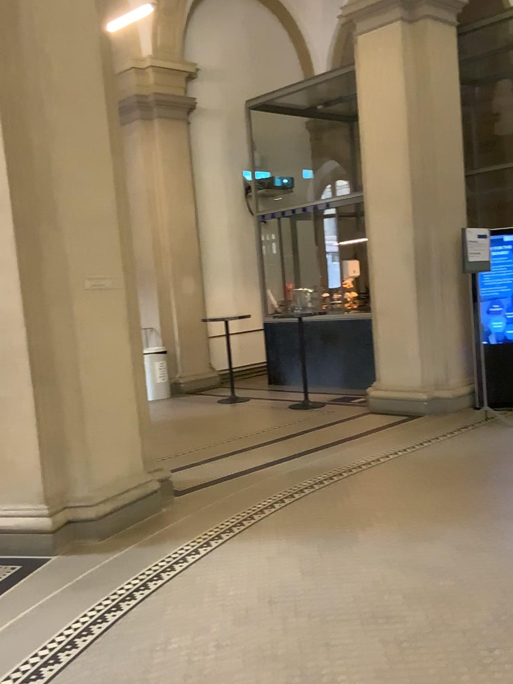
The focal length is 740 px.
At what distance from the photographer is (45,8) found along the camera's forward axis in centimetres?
447

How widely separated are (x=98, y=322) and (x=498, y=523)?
267cm

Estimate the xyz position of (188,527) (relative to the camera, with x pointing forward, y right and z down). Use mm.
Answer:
(4549, -419, 1142)

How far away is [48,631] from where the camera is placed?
3.26 m

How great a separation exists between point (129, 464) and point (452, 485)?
217cm

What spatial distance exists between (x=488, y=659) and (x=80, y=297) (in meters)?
3.03

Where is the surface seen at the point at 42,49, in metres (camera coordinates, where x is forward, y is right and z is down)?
(4.45, -1.28, -1.75)

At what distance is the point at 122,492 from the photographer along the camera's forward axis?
4.89 meters

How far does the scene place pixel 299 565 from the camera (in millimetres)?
3831

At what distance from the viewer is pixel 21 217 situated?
4.36 metres

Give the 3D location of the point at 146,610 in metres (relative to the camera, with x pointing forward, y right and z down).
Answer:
(3.41, -0.51, 1.25)

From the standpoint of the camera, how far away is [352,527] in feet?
14.3

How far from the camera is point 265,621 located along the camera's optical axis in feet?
10.6

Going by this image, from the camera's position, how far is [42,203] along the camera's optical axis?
4.46 meters

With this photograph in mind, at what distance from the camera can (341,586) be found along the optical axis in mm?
3531
